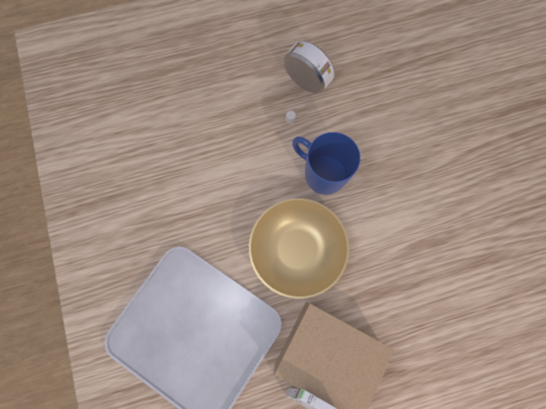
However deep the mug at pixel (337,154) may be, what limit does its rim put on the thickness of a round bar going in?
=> 7 cm
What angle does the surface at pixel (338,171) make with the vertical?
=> 90 degrees
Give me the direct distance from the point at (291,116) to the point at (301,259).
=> 24 cm
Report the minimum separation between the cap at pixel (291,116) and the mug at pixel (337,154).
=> 5 cm
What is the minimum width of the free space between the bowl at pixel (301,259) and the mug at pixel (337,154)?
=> 2 cm
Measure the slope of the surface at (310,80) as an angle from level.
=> 90 degrees
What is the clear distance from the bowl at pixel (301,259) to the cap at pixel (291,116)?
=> 14 cm
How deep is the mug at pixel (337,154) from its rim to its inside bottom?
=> 9 cm
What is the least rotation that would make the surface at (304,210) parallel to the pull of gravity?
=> 39 degrees
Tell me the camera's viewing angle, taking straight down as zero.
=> 12 degrees
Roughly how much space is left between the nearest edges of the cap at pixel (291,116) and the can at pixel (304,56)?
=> 5 cm
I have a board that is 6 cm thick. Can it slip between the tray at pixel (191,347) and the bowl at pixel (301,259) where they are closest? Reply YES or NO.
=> NO
